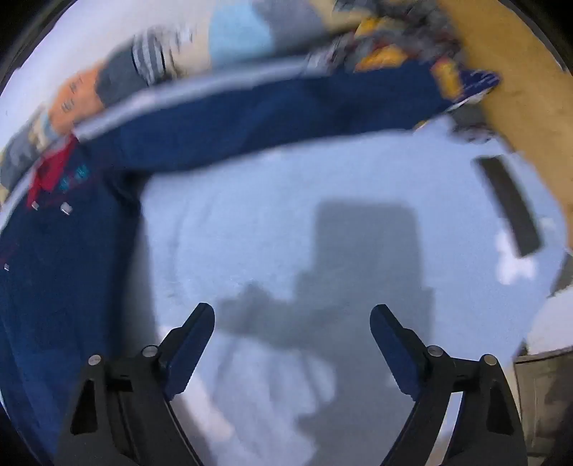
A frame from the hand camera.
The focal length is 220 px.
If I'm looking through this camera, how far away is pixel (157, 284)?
about 0.126 metres
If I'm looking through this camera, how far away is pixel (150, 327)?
about 0.113 metres
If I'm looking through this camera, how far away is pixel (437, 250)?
about 0.145 metres
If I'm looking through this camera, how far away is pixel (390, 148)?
about 0.198 metres
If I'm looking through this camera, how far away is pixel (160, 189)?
about 0.164 metres
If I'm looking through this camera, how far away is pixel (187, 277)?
about 0.130 metres
